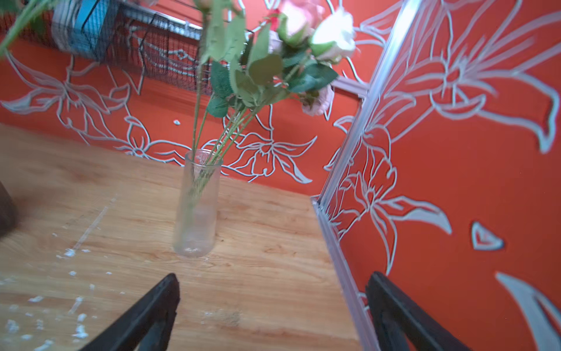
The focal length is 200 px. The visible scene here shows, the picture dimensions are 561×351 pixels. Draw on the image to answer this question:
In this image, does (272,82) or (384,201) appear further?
(384,201)

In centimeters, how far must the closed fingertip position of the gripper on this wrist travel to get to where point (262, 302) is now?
33.8

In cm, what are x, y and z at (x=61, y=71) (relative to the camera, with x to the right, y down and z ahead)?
(-62.6, -26.9, 57.5)

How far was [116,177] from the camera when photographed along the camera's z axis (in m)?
0.546

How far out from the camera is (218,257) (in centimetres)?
43.0

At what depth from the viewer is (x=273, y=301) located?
1.252ft

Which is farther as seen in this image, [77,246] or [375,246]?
[375,246]

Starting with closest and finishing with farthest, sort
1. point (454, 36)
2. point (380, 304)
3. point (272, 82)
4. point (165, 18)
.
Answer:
point (380, 304) < point (272, 82) < point (454, 36) < point (165, 18)

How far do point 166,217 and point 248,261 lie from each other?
224mm

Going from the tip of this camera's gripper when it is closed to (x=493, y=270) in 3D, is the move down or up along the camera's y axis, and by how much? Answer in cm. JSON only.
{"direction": "down", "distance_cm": 7.9}

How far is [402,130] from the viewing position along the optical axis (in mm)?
480

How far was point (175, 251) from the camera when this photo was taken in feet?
1.343

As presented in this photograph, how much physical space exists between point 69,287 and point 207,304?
0.703ft

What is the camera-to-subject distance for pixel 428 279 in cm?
34.8

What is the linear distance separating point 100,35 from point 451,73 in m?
0.750

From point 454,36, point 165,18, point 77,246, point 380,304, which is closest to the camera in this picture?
point 380,304

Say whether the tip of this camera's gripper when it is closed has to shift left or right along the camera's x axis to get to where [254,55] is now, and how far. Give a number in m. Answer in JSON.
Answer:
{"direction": "left", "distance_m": 0.028}

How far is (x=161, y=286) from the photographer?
8.2cm

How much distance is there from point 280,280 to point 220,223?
204 mm

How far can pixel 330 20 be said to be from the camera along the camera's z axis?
244 mm

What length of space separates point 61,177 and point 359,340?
2.479 feet

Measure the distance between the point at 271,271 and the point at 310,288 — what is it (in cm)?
9.2

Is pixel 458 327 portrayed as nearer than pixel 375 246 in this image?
Yes

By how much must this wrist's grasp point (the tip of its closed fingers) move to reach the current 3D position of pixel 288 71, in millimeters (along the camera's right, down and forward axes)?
(23, -187, 198)

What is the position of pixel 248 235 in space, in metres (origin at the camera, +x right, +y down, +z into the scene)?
(-0.065, 0.160, 0.505)

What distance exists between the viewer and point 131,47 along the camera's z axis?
552 millimetres

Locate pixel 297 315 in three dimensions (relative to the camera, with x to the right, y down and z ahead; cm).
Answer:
(4.5, 26.0, 37.2)
